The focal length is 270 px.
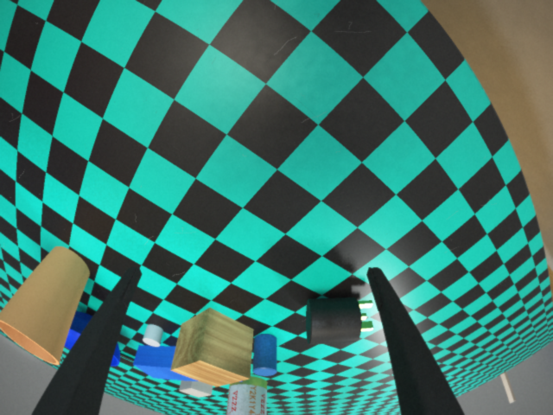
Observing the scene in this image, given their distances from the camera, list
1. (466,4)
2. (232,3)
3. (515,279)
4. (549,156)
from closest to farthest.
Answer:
(232,3) → (466,4) → (515,279) → (549,156)

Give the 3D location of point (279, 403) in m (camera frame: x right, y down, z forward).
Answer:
(0.007, 0.423, 0.487)

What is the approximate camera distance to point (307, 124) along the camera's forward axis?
0.482 feet

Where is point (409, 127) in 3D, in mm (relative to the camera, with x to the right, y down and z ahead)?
(79, -47, 145)

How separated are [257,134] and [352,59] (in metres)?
0.067

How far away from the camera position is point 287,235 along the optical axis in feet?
0.639

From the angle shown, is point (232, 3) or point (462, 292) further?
point (462, 292)

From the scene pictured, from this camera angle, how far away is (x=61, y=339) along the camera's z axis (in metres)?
0.164

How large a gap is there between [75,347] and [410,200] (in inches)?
7.85

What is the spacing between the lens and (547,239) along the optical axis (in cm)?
51.2

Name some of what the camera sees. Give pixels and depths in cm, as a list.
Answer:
- charger (336, 320): 20.9 cm
- cylinder (264, 354): 25.9 cm
- block (213, 349): 22.4 cm
- cap (153, 335): 27.2 cm
- cube (195, 388): 33.5 cm
- cup (47, 304): 16.1 cm

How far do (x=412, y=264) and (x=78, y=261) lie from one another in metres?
0.311

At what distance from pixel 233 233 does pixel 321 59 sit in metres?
0.129

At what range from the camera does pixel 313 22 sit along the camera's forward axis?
0.113m

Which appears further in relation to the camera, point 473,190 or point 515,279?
point 515,279

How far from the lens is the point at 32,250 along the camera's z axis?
21.9 centimetres

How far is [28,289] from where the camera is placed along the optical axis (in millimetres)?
158

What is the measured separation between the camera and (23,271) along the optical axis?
24.6 cm
